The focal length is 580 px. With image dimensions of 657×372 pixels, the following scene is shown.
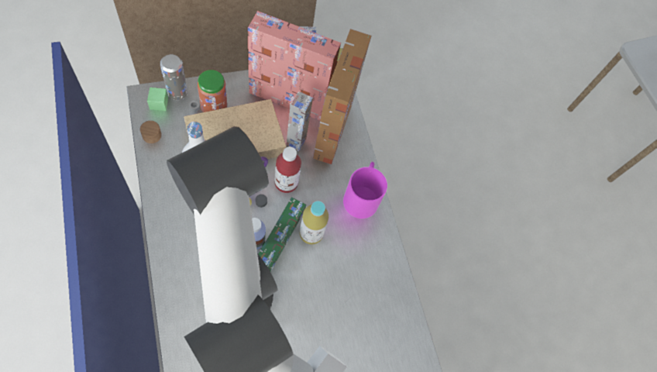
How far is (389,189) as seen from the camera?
7.978 ft

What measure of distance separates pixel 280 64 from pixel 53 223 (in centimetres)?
130.8

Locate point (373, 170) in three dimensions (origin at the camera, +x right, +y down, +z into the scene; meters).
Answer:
(0.110, -0.037, 1.393)

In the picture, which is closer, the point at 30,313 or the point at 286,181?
the point at 286,181

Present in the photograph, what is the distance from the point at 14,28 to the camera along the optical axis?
2.548 m

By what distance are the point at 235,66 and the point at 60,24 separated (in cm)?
102.5

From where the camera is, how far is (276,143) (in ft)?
4.762

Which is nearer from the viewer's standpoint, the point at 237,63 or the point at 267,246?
the point at 267,246

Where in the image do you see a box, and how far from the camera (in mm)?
(299, 120), 1372 mm

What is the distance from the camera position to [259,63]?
1427mm

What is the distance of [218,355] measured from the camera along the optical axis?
28.54 inches

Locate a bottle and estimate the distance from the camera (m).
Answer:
(314,223), 1.291 m

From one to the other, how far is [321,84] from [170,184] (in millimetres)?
448

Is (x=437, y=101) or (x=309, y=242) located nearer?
(x=309, y=242)

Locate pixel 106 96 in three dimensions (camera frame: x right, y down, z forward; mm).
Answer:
(-949, -383, 2459)

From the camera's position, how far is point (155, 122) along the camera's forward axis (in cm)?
145.2

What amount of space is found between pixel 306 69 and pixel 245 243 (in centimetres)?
69.2

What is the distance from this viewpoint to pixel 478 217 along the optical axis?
2.426m

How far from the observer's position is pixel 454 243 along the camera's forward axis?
7.751 ft

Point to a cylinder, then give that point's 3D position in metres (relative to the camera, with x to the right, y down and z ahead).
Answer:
(150, 132), at (-0.445, -0.135, 1.439)
